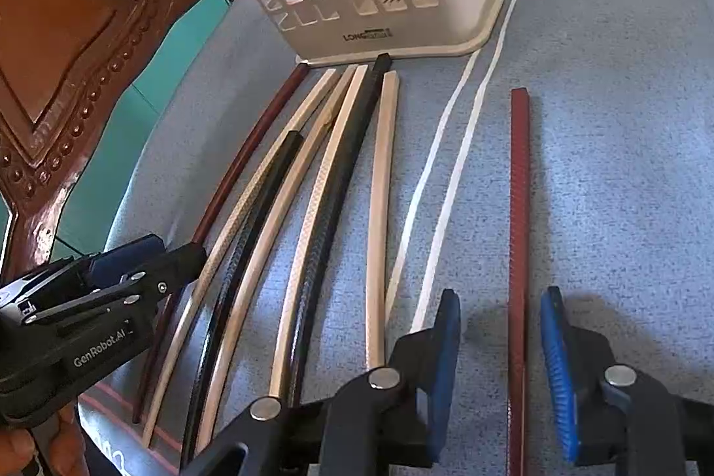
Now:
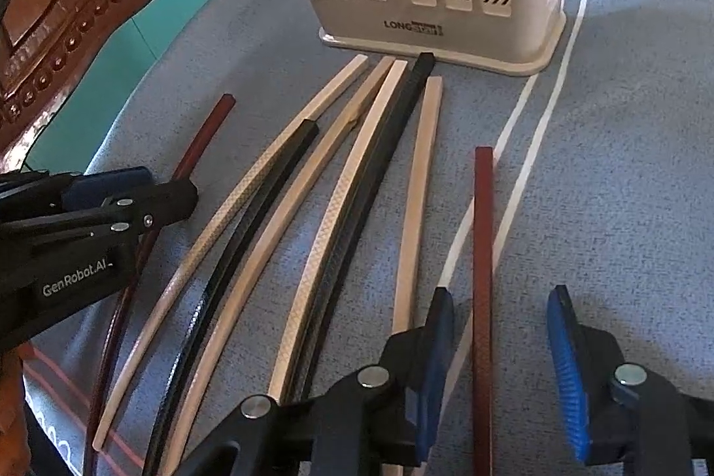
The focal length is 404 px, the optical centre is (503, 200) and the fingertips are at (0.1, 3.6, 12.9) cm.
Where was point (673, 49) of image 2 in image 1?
out of view
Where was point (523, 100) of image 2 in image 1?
[467, 72]
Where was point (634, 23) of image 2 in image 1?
out of view
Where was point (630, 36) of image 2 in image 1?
out of view
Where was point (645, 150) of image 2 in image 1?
[574, 90]
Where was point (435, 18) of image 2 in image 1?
[381, 23]
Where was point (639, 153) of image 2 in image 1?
[569, 94]
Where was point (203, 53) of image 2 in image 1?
[200, 100]
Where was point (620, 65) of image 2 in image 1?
[547, 21]
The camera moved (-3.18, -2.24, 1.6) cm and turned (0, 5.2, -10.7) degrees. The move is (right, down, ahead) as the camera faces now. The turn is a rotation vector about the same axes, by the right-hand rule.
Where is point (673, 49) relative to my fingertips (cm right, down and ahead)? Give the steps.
Same point in image 1: out of view, so can't triangulate
Depth by eye ≈ 17.4 cm
Right of the camera ≈ 8.3 cm
Down from the camera ≈ -7.4 cm
Offset = (right, down, depth) − fingertips = (8.3, -7.4, 17.4) − (0.1, 3.6, 12.9) = (8.2, -11.0, 4.5) cm
If I closed now, would that point be between the fingertips? no
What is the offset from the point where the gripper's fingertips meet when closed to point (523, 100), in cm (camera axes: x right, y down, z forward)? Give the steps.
Same point in image 1: (467, 72)
Lens distortion: small
Without the rotation = (467, 72) rotated by (0, -5.2, 10.7) degrees = (455, 63)
Shift in x = 455 − 523 = -68 px
Pixels from centre = 455 − 503 = -48 px
Depth = (focal length × move right − pixels from centre × move ahead) / shift = (404 × (-3.18) − (-48) × 1.6) / (-68) = (-1284.72 − (-76.8)) / (-68) = -1207.92 / (-68) = 17.8 cm
Right of the camera = (x − centre x) × depth / focal length = (523 − 503) × 17.8 / 404 = 0.9 cm
Down from the camera = (y − centre y) × depth / focal length = (100 − 200) × 17.8 / 404 = -4.4 cm
Offset = (right, down, depth) − fingertips = (0.9, -4.4, 17.8) − (0.1, 3.6, 12.9) = (0.8, -8.0, 4.9) cm
If I closed now, would that point be between the fingertips? no
